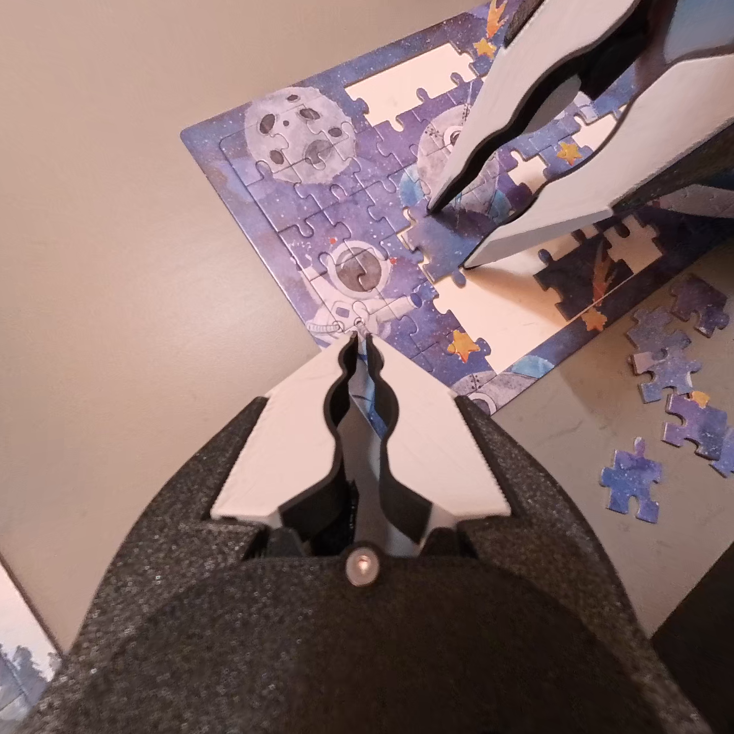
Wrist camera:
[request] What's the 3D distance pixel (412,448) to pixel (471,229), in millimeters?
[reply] 146
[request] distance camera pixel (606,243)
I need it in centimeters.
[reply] 18.2
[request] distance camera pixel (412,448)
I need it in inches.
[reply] 3.1
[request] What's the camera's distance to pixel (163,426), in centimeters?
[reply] 13.9
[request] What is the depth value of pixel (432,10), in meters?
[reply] 0.199
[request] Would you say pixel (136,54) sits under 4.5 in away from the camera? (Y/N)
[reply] N
